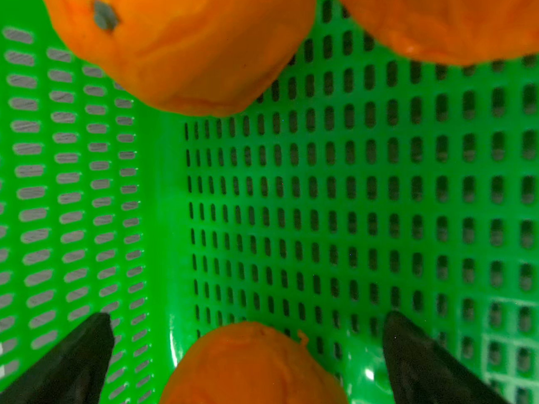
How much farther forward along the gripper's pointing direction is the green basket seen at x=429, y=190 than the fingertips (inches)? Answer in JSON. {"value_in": 0.5}
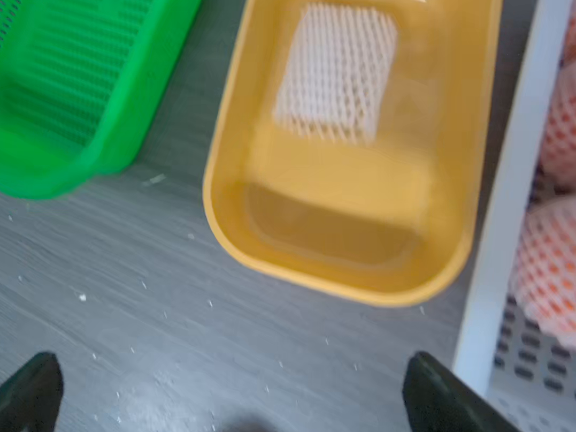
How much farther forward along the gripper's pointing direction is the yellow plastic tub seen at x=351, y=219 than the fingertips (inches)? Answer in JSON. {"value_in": 6.5}
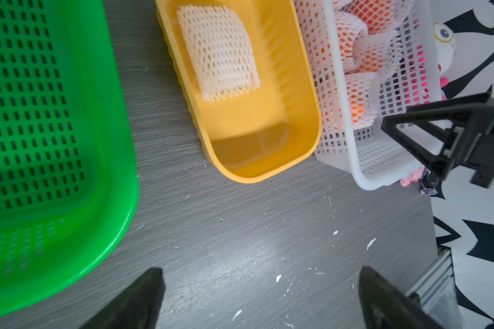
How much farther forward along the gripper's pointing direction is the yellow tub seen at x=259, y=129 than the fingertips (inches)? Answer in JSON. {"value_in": 8.8}
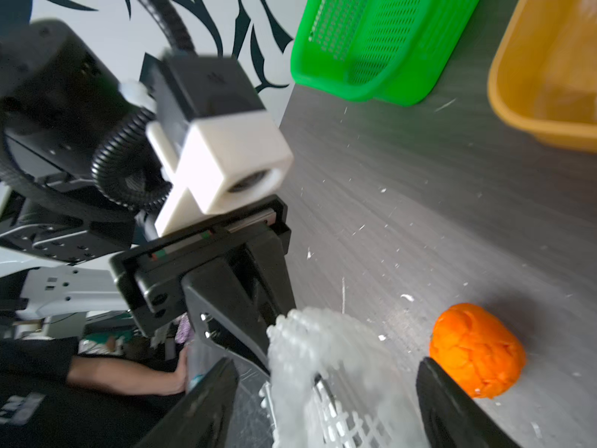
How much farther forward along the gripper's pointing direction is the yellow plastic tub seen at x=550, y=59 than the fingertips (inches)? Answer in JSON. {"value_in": 7.5}
